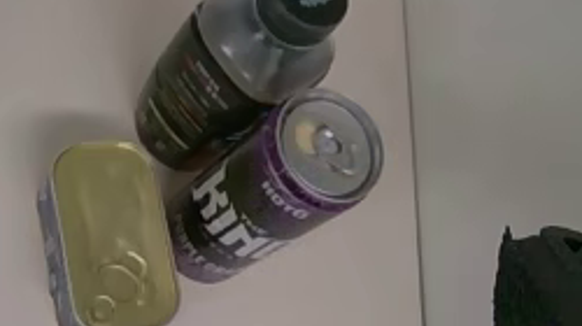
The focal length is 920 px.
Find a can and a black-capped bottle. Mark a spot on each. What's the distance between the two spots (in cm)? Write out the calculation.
Can: at (313, 159), depth ≈ 40.3 cm
Black-capped bottle: at (252, 47), depth ≈ 42.8 cm
Difference across the image ≈ 6.0 cm
Depth difference = 42.8 - 40.3 = 2.5 cm
Distance = sqrt(difference across the image^2 + depth difference^2) = sqrt(6.0^2 + 2.5^2) = 6.5 cm
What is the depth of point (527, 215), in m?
0.511
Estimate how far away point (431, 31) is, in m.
0.622
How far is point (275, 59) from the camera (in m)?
0.430
